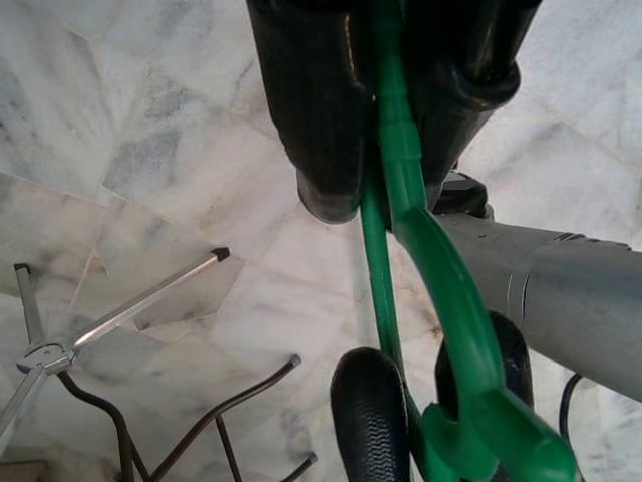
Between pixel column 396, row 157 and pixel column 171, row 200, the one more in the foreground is pixel column 396, row 157.
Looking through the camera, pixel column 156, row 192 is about 0.811 m away.
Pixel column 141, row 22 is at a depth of 0.672 m.
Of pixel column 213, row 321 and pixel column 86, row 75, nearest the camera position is pixel column 86, row 75.
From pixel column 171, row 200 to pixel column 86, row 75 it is 0.262 m.
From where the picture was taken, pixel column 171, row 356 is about 1.010 m away.
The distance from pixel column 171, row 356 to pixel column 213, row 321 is 0.162 m.
